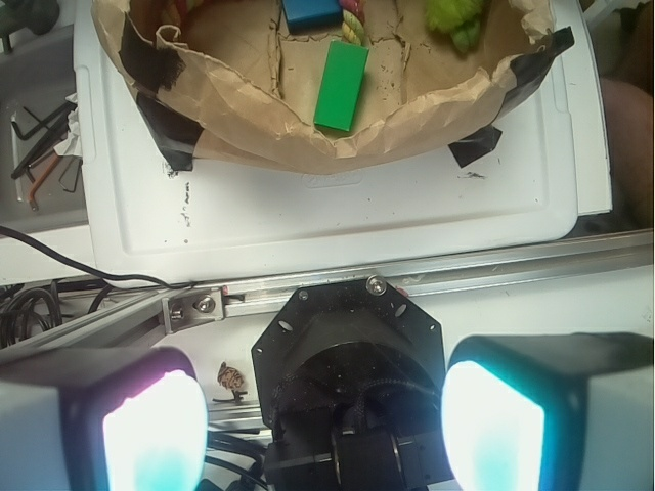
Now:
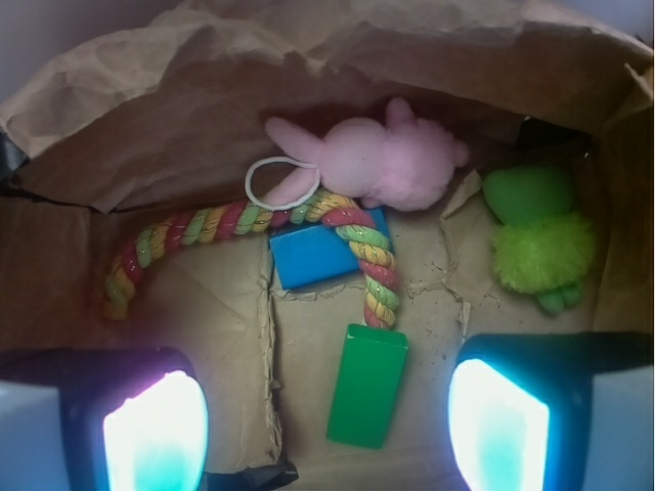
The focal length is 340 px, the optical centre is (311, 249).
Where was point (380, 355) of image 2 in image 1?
[350, 64]
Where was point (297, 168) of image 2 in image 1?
out of view
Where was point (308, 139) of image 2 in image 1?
out of view
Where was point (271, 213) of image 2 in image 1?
out of view
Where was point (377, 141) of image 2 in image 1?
out of view
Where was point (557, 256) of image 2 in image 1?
out of view
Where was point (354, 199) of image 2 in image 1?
out of view
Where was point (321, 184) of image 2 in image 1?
out of view
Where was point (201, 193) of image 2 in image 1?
out of view
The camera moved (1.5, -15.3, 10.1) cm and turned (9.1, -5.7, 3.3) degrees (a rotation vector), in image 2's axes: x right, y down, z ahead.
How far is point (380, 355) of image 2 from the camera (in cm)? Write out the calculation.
In image 1: (350, 64)
Lens distortion: small
With the camera's turn undone = (350, 64) rotated by (-9.1, 5.7, -3.3) degrees = (372, 124)
Disparity in y = 124 - 355 = -231 px
Pixels from centre = 124 - 249 = -125 px
Depth = (focal length × move down - pixels from centre × move ahead) / disparity = (340 × (-15.3) - (-125) × 10.1) / (-231) = (-5202 - (-1262.5)) / (-231) = -3939.5 / (-231) = 17.1 cm
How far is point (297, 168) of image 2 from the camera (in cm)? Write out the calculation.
In image 1: out of view, so can't triangulate
Depth by eye ≈ 15.7 cm
